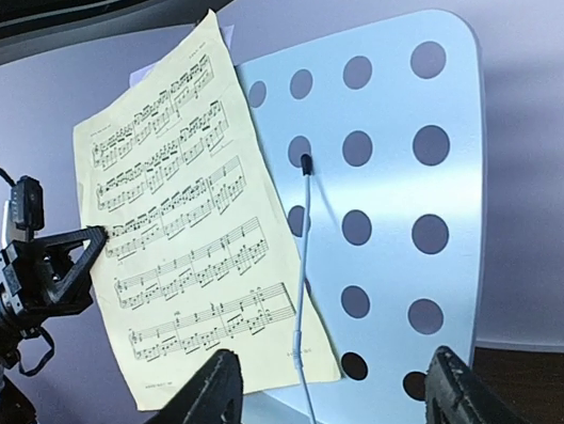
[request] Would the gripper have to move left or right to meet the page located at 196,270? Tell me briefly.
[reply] For alignment with the page located at 196,270, the direction of travel is left.
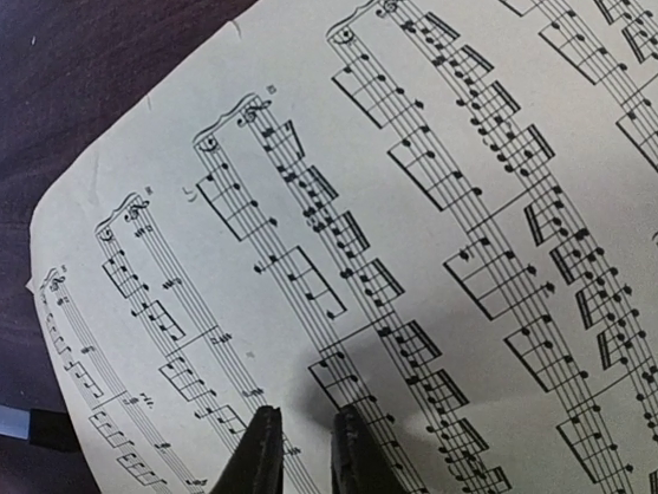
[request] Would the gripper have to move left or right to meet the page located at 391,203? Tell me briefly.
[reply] For alignment with the page located at 391,203, the direction of travel is right.
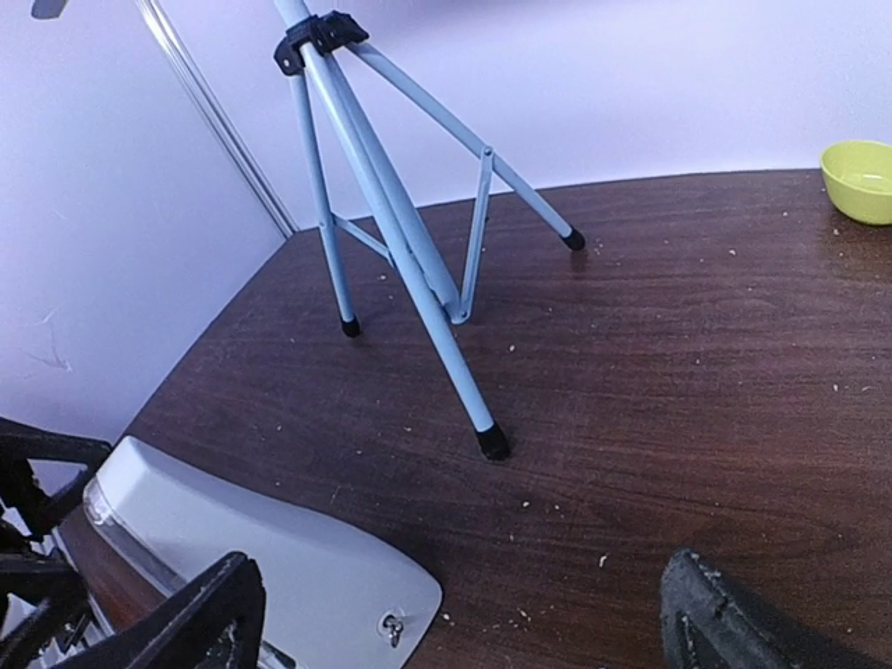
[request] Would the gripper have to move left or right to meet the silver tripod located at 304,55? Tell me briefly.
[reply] For alignment with the silver tripod located at 304,55, the direction of travel is left.
